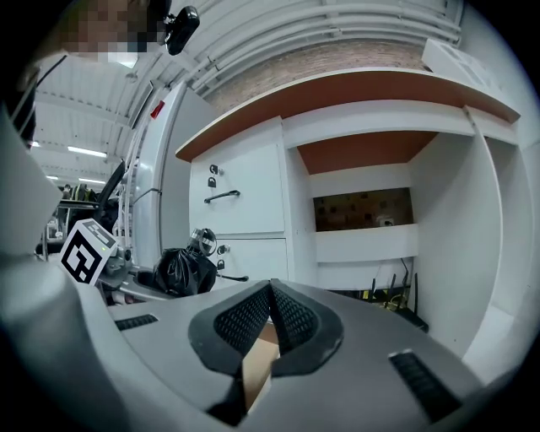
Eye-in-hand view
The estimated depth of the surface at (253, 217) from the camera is 25.2 cm.
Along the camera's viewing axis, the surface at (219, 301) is 6.6 cm out.
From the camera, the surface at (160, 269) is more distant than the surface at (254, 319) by 5.6 cm.
